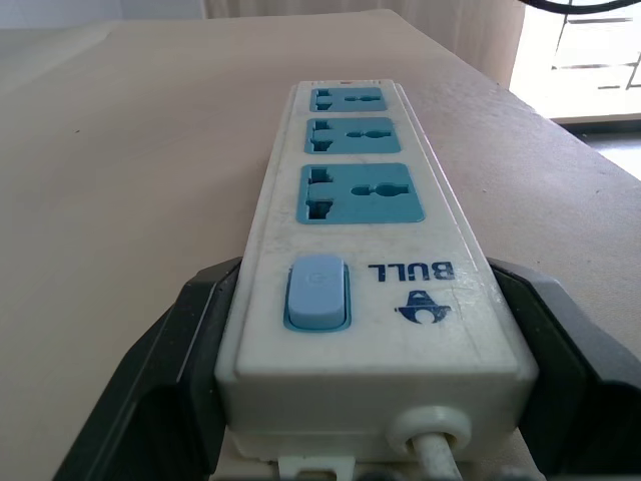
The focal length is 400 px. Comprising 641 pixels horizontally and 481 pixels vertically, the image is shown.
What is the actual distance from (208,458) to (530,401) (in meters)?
0.056

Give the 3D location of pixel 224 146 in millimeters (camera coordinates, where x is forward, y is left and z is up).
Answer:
(221, 54, 53)

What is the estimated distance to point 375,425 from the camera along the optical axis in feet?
0.244

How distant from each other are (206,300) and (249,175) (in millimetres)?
127

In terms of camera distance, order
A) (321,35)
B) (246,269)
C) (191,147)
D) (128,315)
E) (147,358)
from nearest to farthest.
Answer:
(147,358)
(246,269)
(128,315)
(191,147)
(321,35)

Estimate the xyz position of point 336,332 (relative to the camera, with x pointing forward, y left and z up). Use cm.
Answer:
(7.2, -0.3, -1.6)

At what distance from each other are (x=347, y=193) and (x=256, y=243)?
3.1cm

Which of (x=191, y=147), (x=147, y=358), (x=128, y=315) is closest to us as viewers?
(x=147, y=358)

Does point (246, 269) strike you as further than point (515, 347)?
Yes

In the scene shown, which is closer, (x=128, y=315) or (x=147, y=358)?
(x=147, y=358)

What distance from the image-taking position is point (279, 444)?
0.258ft

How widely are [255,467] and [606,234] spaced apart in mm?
146

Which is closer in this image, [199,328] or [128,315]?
[199,328]

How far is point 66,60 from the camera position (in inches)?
16.54

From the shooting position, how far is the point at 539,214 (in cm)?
15.9

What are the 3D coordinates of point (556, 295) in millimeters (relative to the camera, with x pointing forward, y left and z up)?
(72, -44, -10)

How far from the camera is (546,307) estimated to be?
0.228 ft

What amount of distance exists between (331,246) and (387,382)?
0.035 m

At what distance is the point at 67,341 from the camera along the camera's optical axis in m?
0.113

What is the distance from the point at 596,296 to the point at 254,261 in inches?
4.20

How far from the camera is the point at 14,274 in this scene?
13.9 cm

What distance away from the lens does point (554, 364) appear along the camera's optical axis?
0.063m

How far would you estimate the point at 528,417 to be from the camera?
6.9 centimetres
